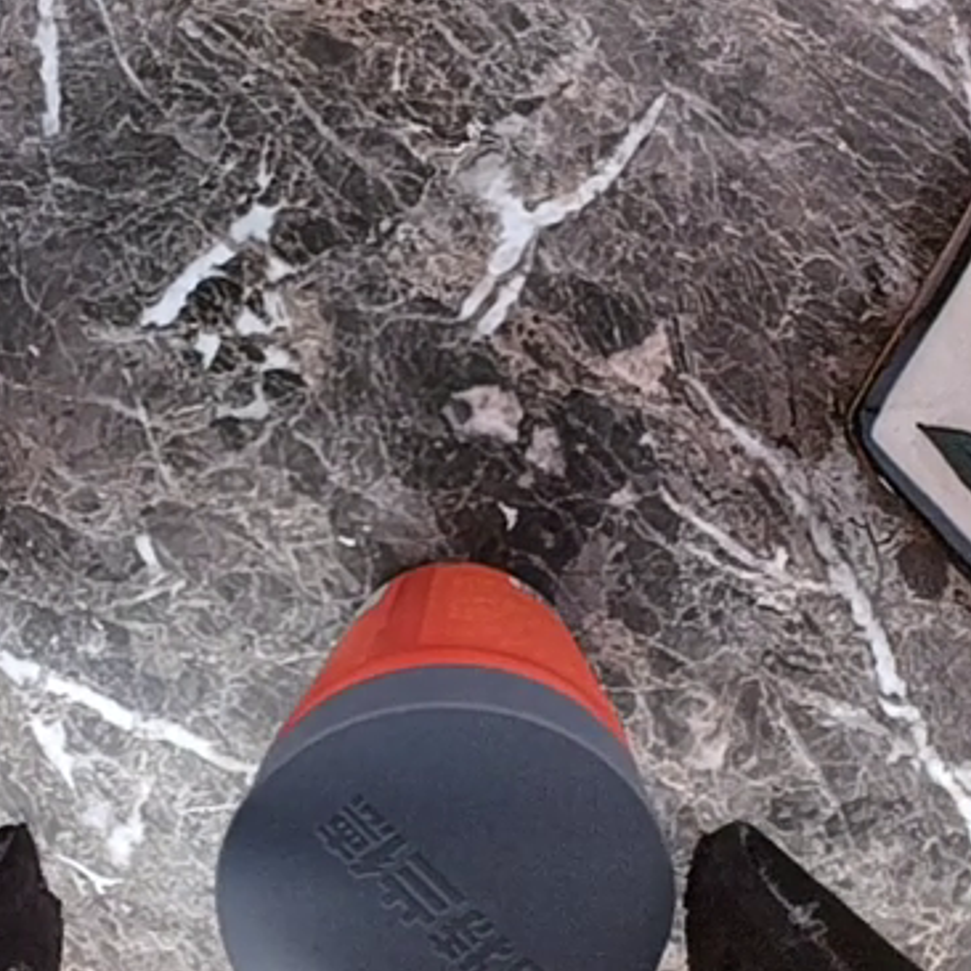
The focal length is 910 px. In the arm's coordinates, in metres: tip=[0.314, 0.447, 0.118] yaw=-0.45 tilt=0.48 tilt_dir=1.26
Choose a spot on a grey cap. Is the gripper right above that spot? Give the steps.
Grey cap: pixel (447, 847)
Going straight down, the gripper lands at: (373, 881)
Offset right in the image ≈ 0.008 m
Offset up in the image ≈ 0.007 m
Image right, in the arm's axes = (cos(yaw), sin(yaw)) = (cos(-0.45), sin(-0.45)) = (0.900, -0.435)
Image up, in the arm's axes = (-sin(yaw), cos(yaw)) = (0.435, 0.900)
Move = offset right × image right + offset up × image up = 0.008 × (0.900, -0.435) + 0.007 × (0.435, 0.900) = (0.010, 0.003) m
Target = tip + move = (0.314, 0.447) + (0.010, 0.003) = (0.324, 0.450) m
Length of the move = √(0.010² + 0.003²) = 0.010 m
Lined up (within 0.02 m)? 0.010 < 0.02, so yes
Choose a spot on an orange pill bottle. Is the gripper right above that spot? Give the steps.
Orange pill bottle: pixel (449, 672)
Going straight down, the gripper lands at: (373, 881)
Offset right in the image ≈ 0.008 m
Offset up in the image ≈ 0.025 m
Image right, in the arm's axes = (cos(yaw), sin(yaw)) = (cos(-0.45), sin(-0.45)) = (0.900, -0.435)
Image up, in the arm's axes = (-sin(yaw), cos(yaw)) = (0.435, 0.900)
Move = offset right × image right + offset up × image up = 0.008 × (0.900, -0.435) + 0.025 × (0.435, 0.900) = (0.018, 0.019) m
Target = tip + move = (0.314, 0.447) + (0.018, 0.019) = (0.332, 0.466) m
Length of the move = √(0.018² + 0.019²) = 0.026 m
Lined up (within 0.02 m)? 0.026 ≥ 0.02, so no
